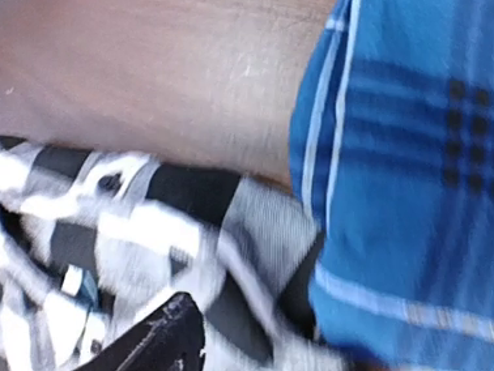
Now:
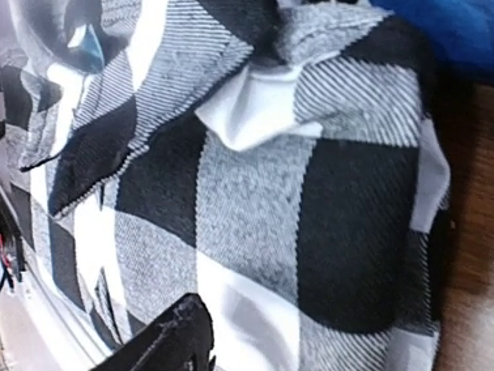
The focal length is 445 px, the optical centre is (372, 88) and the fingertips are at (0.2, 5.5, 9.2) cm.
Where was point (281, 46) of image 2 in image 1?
[274, 358]
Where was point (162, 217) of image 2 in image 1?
out of view
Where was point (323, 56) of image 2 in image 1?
out of view
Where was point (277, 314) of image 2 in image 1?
out of view
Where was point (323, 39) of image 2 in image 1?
[305, 366]
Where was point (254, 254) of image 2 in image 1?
out of view
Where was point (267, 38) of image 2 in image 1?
[266, 356]
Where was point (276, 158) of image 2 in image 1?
out of view
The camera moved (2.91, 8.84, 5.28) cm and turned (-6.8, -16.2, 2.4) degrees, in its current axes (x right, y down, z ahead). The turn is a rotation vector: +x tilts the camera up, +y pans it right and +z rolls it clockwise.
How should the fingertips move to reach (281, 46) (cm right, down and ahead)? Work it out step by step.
Same point in image 1: (274, 358)
Lens distortion: too large to triangulate
Depth ≈ 8.9 cm
Right of the camera = (x - centre x) · depth / focal length = (281 - 372) · 8.9 / 445 = -1.8 cm
Down from the camera = (y - centre y) · depth / focal length = (46 - 88) · 8.9 / 445 = -0.8 cm
From the fingertips = (right, down, depth) - fingertips = (-1.8, -0.8, 8.9) - (0.2, 5.5, 9.2) = (-2.0, -6.3, -0.3) cm
Would closing now pinch that exact spot? no
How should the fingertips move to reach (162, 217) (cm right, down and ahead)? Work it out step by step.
Same point in image 1: out of view, so can't triangulate
Depth ≈ 10.7 cm
Right of the camera ≈ -5.6 cm
Down from the camera ≈ 3.5 cm
From the fingertips = (right, down, depth) - fingertips = (-5.6, 3.5, 10.7) - (0.2, 5.5, 9.2) = (-5.8, -2.0, 1.5) cm
Would closing now pinch that exact spot? no
